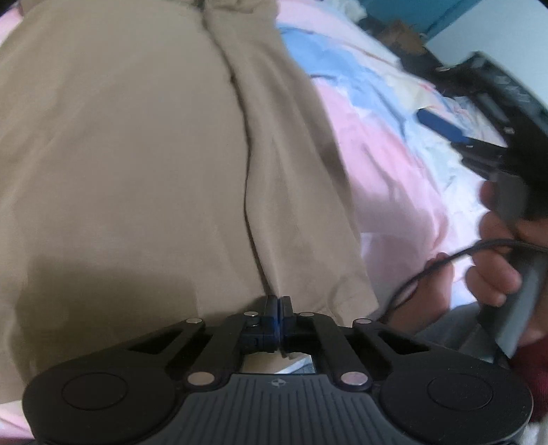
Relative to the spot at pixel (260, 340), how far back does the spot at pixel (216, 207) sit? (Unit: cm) 6.1
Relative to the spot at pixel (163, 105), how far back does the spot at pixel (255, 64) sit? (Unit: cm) 7.3
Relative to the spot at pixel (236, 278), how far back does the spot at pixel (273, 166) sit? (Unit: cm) 3.3
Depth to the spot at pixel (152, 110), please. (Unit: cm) 15.3
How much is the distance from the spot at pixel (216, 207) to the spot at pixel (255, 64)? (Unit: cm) 17.2
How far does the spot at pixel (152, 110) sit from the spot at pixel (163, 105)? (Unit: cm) 0.9
